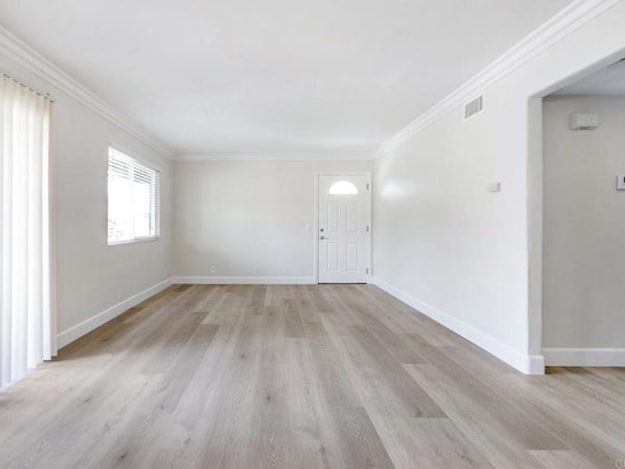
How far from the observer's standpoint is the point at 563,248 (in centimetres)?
300

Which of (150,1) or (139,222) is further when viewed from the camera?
(139,222)

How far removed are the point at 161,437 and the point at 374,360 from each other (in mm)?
1801

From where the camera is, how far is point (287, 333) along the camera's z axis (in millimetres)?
3775

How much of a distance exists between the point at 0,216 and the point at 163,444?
1988mm

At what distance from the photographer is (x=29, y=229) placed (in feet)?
8.86

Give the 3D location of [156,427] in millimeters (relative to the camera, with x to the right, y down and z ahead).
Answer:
(-906, 1123, 1959)

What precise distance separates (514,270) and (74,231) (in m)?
4.23

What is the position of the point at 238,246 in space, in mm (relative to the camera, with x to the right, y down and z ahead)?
(-1514, 236, 6892)

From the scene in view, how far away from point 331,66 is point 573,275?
9.16 ft

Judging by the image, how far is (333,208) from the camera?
22.9 ft

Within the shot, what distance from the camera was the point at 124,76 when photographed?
3.25 meters

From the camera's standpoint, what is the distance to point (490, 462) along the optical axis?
1724 millimetres

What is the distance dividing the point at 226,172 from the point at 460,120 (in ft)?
15.0

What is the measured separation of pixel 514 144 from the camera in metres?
2.94

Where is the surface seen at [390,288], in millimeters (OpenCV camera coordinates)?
(1368, 965, 6073)

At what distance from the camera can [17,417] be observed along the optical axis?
2035mm

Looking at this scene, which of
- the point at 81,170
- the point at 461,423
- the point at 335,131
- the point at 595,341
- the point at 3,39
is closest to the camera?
the point at 461,423

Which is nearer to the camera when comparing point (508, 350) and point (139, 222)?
point (508, 350)

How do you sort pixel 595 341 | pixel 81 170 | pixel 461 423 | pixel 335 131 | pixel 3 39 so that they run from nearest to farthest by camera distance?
pixel 461 423 < pixel 3 39 < pixel 595 341 < pixel 81 170 < pixel 335 131

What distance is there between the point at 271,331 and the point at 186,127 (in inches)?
126

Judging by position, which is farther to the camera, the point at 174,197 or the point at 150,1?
the point at 174,197

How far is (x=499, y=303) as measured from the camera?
10.4 ft
